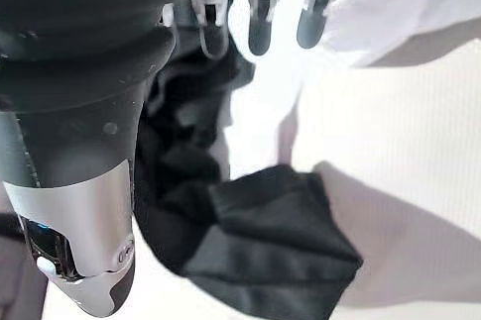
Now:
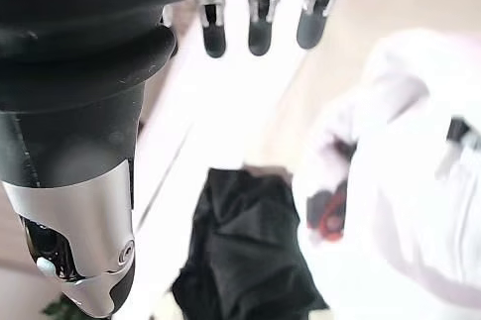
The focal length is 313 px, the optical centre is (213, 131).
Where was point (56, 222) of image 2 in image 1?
on the gripper
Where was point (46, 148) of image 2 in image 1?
on the gripper
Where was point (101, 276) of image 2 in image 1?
on the gripper
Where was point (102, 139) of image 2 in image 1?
on the gripper
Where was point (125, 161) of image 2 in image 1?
on the gripper
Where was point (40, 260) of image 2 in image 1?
on the gripper
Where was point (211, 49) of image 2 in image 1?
on the gripper
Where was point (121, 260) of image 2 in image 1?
on the gripper
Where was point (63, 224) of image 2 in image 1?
on the gripper
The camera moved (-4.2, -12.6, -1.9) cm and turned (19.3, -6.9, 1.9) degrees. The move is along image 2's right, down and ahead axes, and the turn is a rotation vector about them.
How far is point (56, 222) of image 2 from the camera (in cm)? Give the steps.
Match in image 1: it moves with the camera, so can't triangulate
Depth ≈ 7.2 cm
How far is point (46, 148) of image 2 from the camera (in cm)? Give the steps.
Match in image 1: it moves with the camera, so can't triangulate
Depth ≈ 6.0 cm
